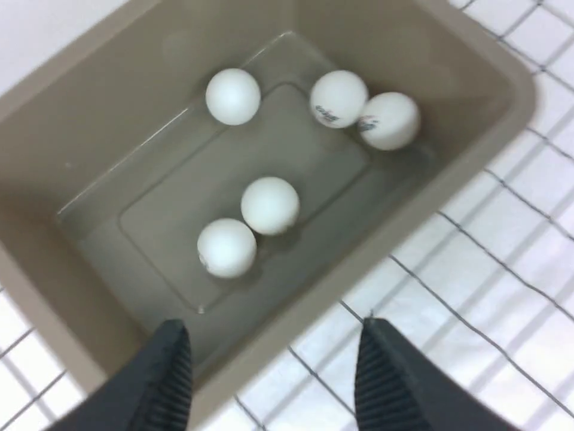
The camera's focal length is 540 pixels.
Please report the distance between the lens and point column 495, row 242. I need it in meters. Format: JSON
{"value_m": 0.372}
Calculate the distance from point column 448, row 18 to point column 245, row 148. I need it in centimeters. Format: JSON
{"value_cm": 15.7}
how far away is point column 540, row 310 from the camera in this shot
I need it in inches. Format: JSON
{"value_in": 14.1}
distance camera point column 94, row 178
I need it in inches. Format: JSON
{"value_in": 14.7}
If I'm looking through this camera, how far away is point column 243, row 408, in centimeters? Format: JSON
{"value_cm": 34.0}
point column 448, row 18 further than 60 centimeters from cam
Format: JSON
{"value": false}
